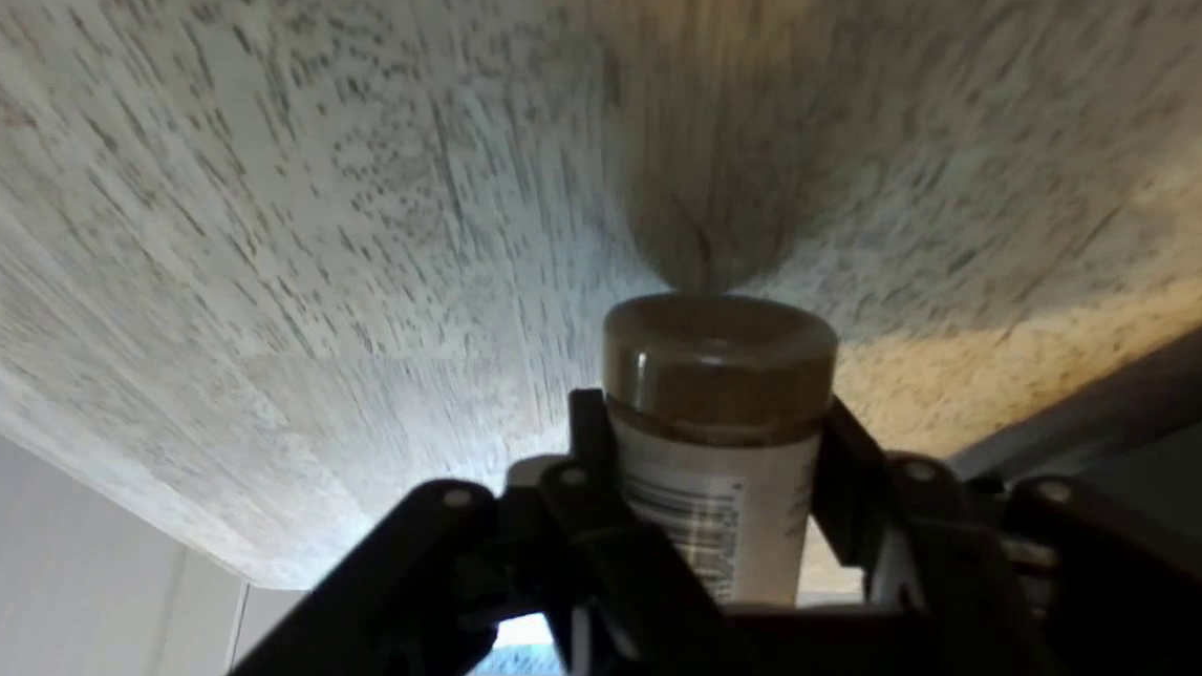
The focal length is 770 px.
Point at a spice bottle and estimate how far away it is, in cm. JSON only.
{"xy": [716, 370], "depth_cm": 12.7}
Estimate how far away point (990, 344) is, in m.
0.19
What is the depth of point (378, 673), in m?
0.09
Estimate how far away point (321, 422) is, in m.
0.24
